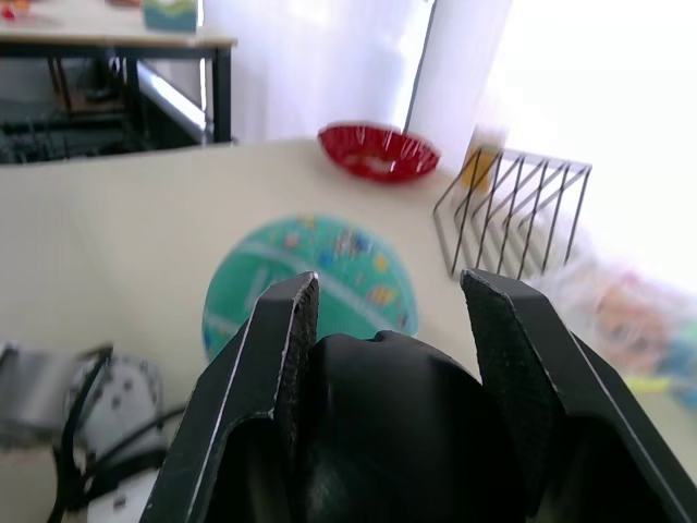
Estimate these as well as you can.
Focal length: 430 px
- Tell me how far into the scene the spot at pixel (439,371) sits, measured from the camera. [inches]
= 3.0
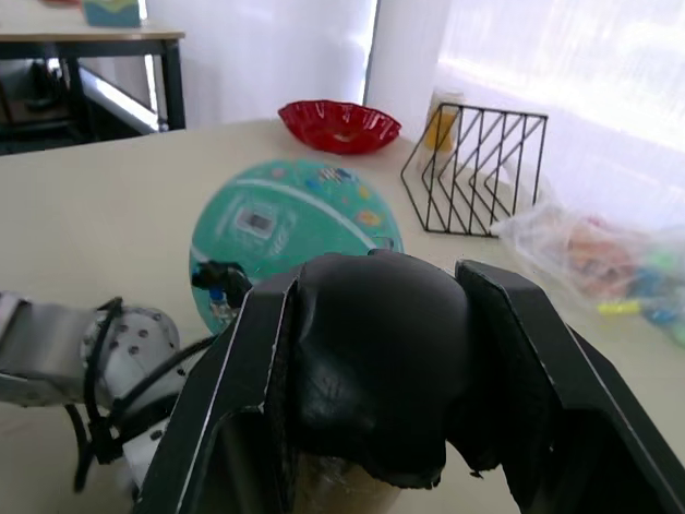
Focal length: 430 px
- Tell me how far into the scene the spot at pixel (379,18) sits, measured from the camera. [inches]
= 39.9
